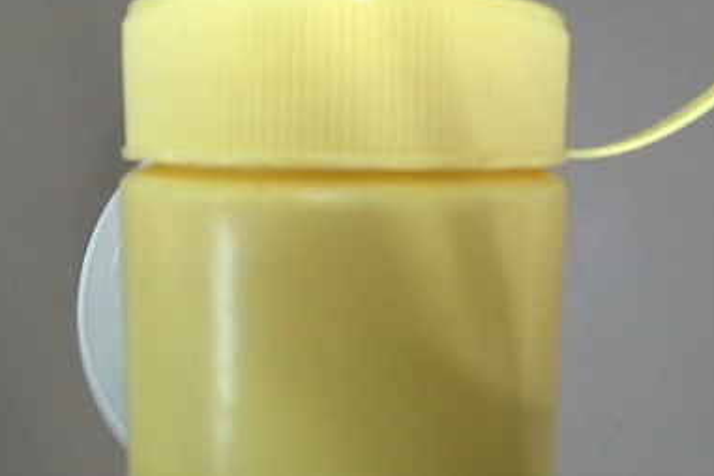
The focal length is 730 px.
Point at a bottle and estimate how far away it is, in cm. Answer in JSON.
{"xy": [343, 203], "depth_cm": 7.6}
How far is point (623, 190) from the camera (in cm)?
37.1
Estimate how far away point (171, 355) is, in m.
0.08
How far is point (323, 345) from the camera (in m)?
0.08
